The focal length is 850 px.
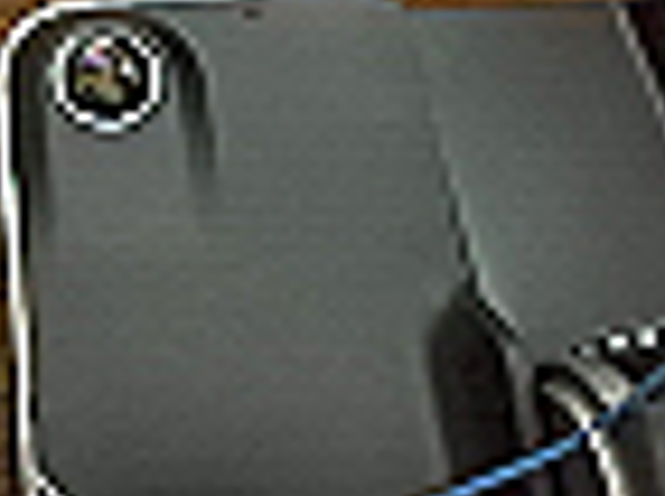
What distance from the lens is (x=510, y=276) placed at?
1.597 feet

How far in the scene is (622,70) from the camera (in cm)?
56.1

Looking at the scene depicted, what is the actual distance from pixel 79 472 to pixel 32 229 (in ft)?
0.389

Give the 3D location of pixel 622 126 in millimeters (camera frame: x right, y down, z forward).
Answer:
(192, -81, 545)

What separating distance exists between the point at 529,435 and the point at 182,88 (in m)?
0.251

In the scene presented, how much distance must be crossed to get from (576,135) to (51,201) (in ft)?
1.032

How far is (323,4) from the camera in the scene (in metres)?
0.485

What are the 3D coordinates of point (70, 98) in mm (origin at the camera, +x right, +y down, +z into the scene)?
(-129, -75, 438)

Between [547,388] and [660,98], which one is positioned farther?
[660,98]

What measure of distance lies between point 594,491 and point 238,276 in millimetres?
199

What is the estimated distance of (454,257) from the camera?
450 millimetres

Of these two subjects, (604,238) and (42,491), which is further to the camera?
(604,238)

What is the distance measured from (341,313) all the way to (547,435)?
120mm

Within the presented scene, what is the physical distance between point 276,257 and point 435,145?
0.110m

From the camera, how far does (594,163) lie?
0.530m

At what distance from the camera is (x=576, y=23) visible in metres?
0.568

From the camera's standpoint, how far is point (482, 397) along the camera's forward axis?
16.68 inches

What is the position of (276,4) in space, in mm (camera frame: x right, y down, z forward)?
(-30, -136, 481)

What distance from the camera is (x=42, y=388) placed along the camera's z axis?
0.407 m

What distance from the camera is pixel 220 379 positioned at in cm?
41.8
